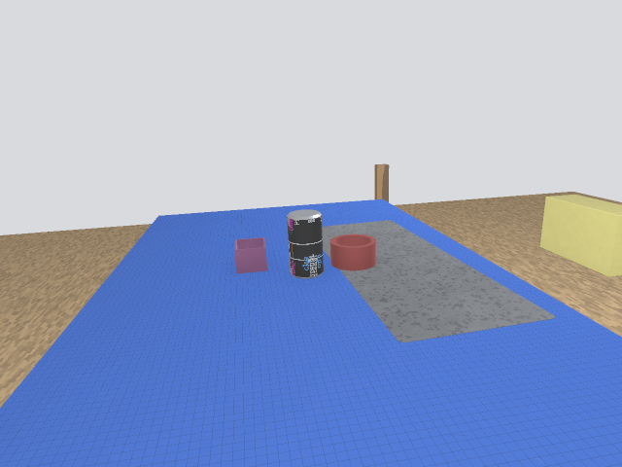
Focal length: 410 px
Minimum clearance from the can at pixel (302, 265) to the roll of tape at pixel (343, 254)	0.028 meters
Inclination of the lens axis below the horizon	16°
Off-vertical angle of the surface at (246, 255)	0°
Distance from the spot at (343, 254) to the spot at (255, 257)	0.176 meters
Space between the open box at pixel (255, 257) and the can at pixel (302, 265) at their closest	0.049 meters
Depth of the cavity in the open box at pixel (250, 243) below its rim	0.047 meters
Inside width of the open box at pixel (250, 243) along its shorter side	0.056 meters
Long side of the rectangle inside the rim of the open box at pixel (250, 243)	0.069 meters
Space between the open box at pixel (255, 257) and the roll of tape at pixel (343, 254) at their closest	0.132 meters
